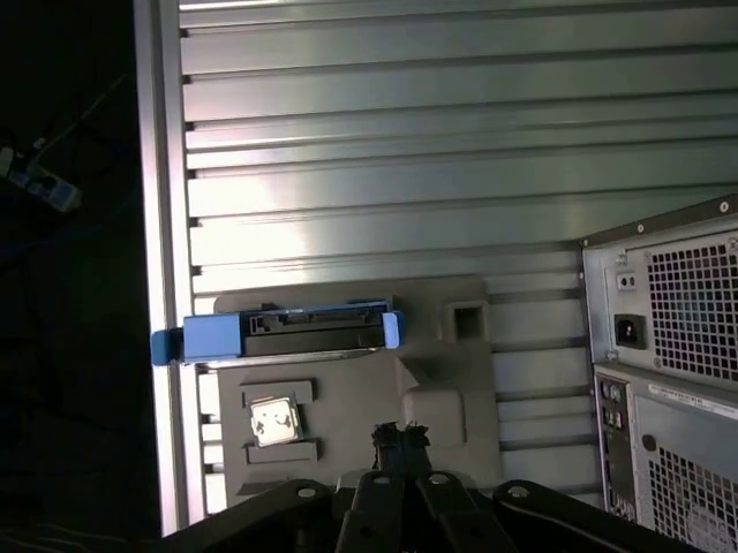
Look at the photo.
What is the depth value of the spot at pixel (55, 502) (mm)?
1133 mm
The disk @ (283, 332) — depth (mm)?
212 mm
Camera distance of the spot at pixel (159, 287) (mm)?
364 mm
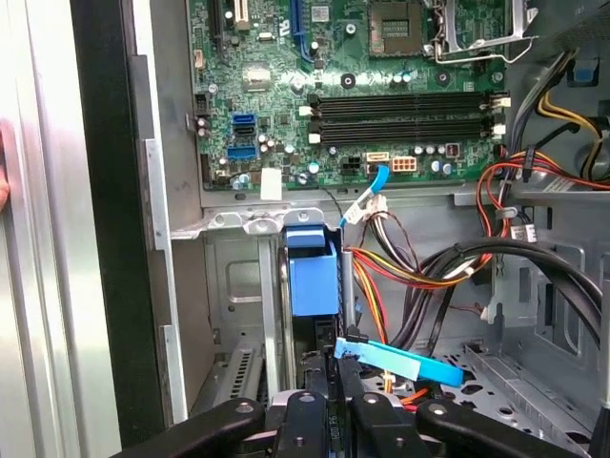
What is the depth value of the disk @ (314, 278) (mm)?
169 mm
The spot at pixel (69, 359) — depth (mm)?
332 mm
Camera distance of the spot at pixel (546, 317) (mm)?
325 mm
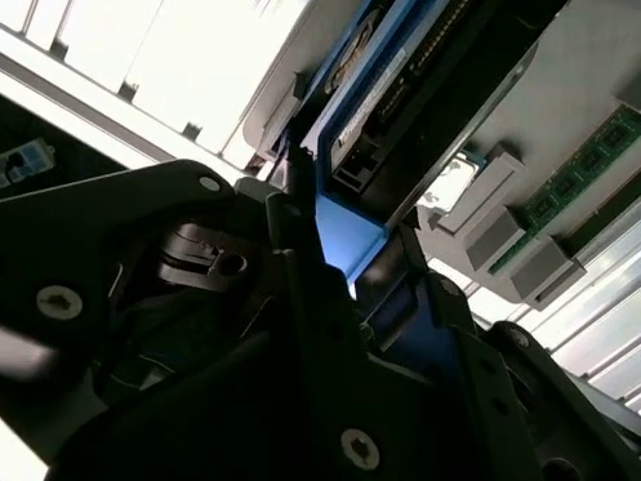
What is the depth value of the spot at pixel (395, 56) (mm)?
134 mm
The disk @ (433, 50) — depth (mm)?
128 mm
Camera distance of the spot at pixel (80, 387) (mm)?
68 mm
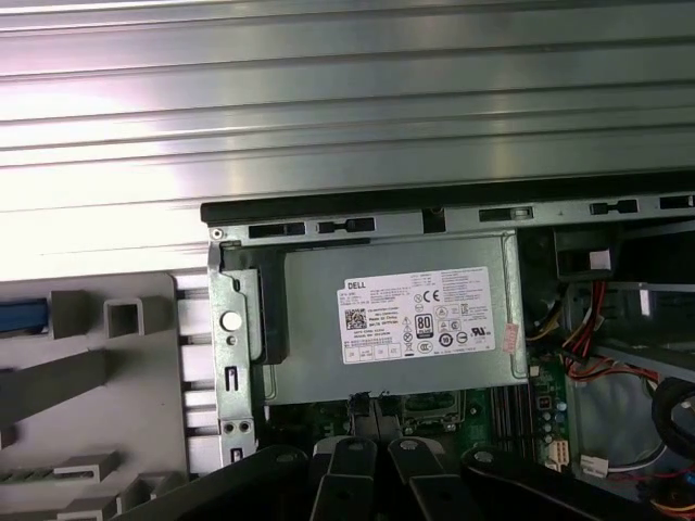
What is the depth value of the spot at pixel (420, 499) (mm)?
87 mm
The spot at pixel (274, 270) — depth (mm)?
208 mm
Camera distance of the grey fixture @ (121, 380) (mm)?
362 mm
